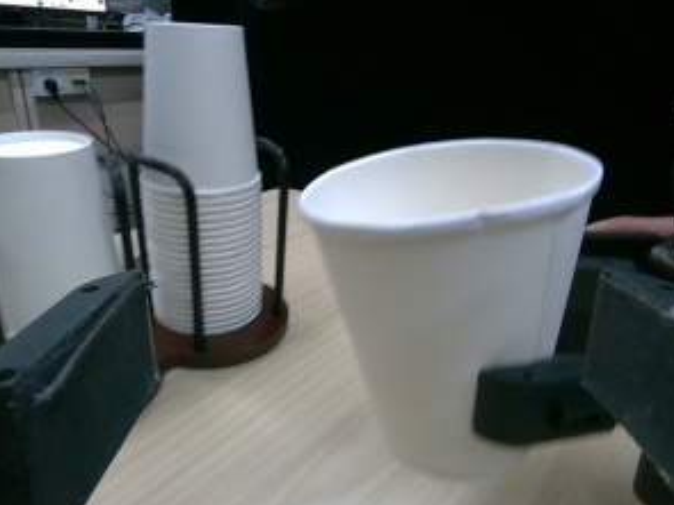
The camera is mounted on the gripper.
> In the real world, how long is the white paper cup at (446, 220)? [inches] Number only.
3.8
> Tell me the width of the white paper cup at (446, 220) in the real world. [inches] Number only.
2.6
